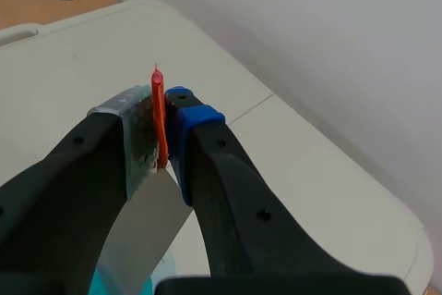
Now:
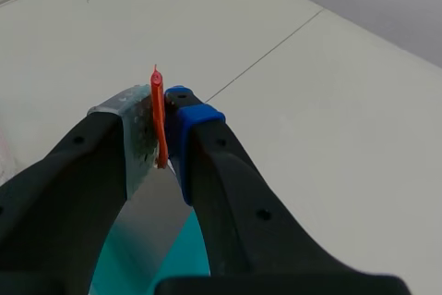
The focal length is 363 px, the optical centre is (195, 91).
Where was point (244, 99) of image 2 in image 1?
hidden
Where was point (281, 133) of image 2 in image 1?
hidden
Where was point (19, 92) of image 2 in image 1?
[5, 137]
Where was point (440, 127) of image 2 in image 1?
[346, 212]
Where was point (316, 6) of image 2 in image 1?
[269, 90]
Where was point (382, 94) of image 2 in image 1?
[307, 178]
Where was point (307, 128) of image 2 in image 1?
hidden
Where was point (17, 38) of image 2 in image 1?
[7, 84]
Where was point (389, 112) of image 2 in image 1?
[310, 195]
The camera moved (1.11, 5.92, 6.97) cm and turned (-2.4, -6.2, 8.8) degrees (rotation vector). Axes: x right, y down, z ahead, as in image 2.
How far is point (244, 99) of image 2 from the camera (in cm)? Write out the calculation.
In image 1: hidden, so can't triangulate
Depth ≈ 34.5 cm
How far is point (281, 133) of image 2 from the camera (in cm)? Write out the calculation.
In image 1: hidden, so can't triangulate
Depth ≈ 32.1 cm
